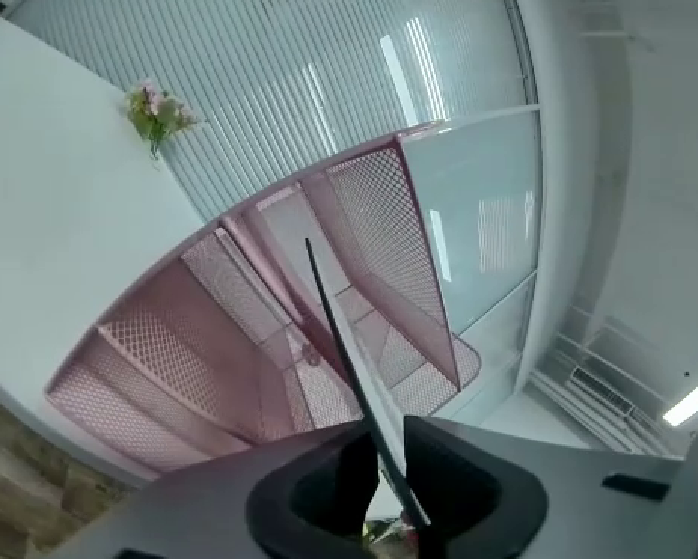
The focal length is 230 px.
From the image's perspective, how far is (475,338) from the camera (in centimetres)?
135.6

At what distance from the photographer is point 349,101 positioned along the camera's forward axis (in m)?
0.594

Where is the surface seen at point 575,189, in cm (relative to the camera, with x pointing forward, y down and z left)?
(116.7, -74.2, -165.7)

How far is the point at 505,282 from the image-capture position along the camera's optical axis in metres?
1.248

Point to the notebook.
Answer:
(352, 351)

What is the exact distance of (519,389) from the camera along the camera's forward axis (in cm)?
244.4

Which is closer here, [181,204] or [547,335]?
[181,204]

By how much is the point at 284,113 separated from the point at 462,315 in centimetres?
122.8

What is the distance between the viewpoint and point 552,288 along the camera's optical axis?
156.9 cm

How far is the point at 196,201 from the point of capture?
1.851ft

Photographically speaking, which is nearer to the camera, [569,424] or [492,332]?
[492,332]

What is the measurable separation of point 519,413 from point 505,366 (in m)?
1.240

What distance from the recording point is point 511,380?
84.96 inches

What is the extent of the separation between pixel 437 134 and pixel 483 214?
0.447m

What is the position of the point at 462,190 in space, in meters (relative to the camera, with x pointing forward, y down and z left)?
(0.855, -0.385, -0.462)

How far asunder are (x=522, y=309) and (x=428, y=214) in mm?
1363

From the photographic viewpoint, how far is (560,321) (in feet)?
6.803
